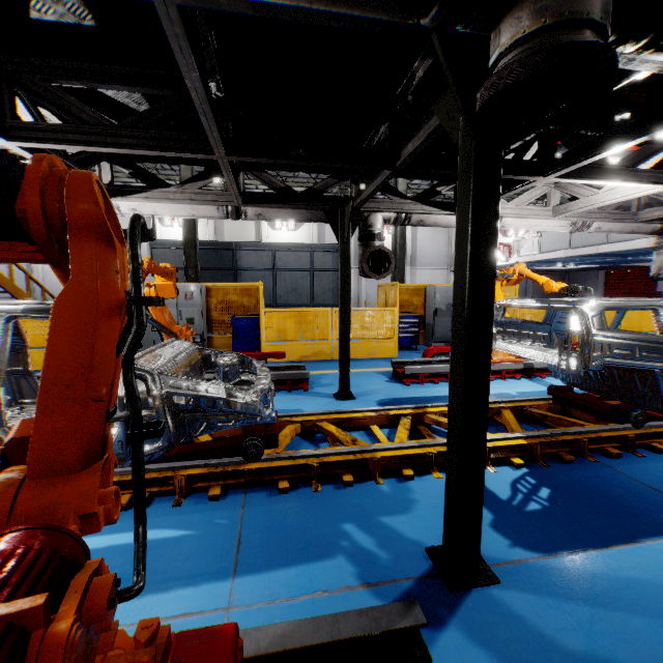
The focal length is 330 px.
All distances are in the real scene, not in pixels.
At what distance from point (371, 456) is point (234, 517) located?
145cm

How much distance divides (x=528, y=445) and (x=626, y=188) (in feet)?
14.5

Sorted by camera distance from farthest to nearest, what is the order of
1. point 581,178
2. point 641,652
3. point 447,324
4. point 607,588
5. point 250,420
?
1. point 447,324
2. point 581,178
3. point 250,420
4. point 607,588
5. point 641,652

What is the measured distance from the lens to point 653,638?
1879 mm

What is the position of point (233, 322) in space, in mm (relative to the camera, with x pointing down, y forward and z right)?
(-270, 10172, -3004)

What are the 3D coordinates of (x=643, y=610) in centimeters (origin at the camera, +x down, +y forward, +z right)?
(172, 204, 192)

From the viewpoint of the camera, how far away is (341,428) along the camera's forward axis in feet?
15.7

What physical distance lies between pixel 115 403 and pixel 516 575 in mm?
2748

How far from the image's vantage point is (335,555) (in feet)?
8.11

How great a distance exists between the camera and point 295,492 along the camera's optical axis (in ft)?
10.7

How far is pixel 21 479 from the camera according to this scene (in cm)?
118

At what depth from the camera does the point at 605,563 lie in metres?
2.40

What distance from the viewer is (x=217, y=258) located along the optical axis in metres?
16.9

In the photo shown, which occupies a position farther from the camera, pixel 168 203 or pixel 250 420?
pixel 168 203

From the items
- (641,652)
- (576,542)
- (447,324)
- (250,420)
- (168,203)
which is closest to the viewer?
(641,652)

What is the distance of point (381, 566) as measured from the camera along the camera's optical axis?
7.80 ft

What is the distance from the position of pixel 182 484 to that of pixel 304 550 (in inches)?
54.7

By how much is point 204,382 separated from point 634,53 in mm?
3639

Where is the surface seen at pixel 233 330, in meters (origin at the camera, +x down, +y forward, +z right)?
(-0.02, 10.12, -2.99)

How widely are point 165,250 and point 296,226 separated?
12.5m

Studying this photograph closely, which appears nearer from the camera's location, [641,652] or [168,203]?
[641,652]

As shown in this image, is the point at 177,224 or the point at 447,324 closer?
the point at 447,324

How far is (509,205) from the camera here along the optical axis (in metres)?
6.33
